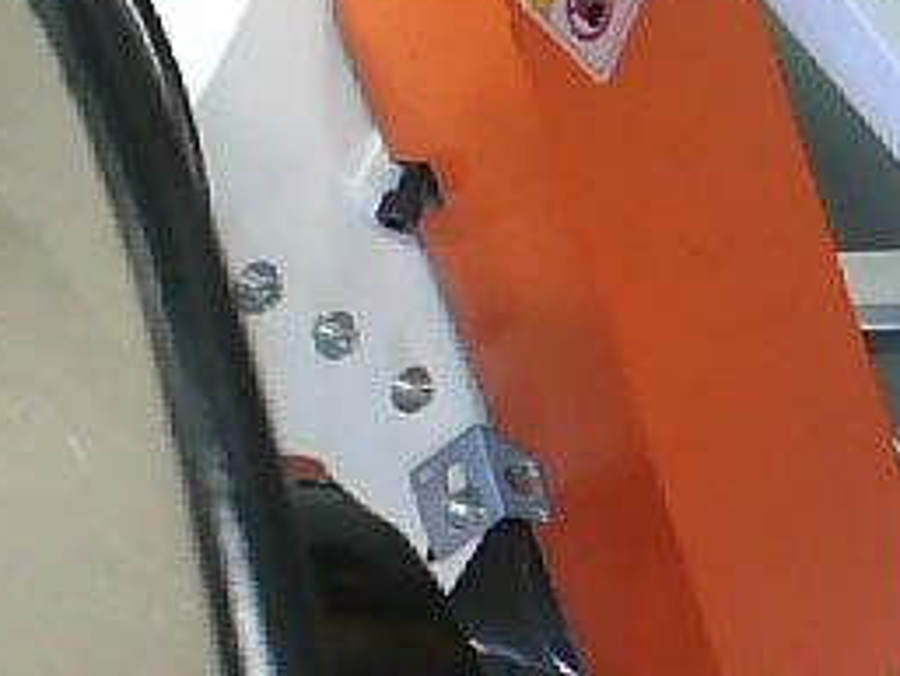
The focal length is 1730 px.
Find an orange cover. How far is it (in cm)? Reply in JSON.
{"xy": [628, 253], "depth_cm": 59.0}
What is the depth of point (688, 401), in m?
0.622
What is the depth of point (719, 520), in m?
0.646
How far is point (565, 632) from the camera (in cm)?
72.5
